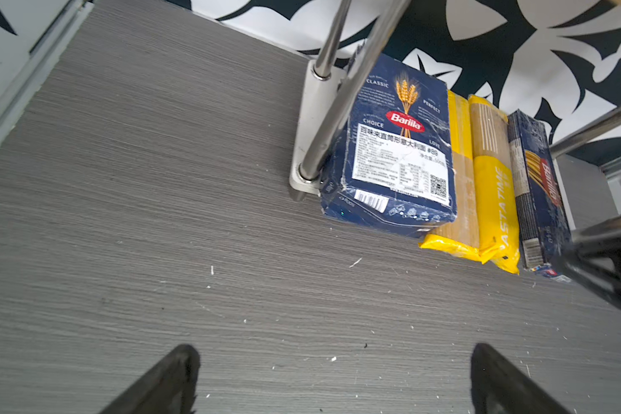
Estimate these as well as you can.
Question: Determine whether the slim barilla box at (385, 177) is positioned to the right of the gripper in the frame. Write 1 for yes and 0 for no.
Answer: 1

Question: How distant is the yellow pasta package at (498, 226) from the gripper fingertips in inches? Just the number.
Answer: 14.3

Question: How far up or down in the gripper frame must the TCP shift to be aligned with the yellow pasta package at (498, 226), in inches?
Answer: down by 4.3

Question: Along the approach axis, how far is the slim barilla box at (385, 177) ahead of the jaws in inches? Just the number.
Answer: 8.5

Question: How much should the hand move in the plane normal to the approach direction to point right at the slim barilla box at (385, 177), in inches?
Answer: right by 2.4, then down by 1.0

